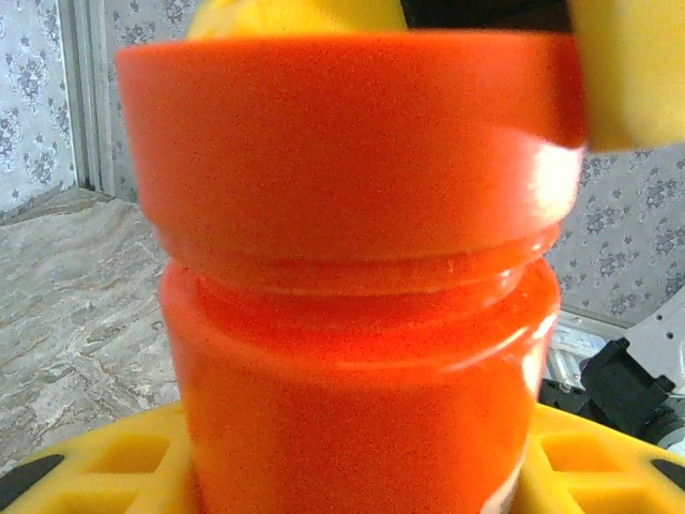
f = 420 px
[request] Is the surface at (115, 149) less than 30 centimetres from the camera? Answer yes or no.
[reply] no
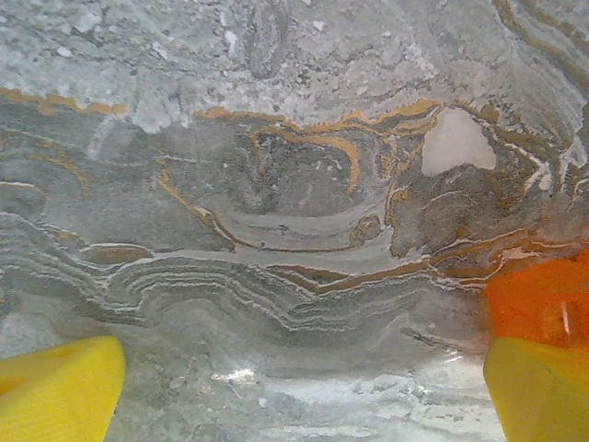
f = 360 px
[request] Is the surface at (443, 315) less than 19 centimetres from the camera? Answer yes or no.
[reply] yes
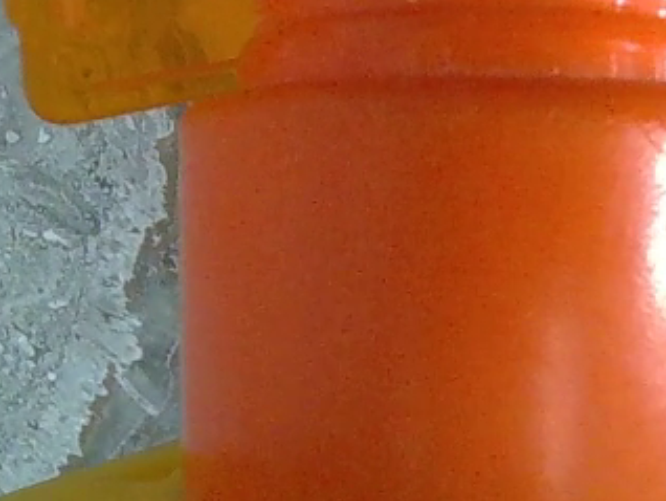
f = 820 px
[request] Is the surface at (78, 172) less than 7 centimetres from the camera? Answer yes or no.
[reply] no
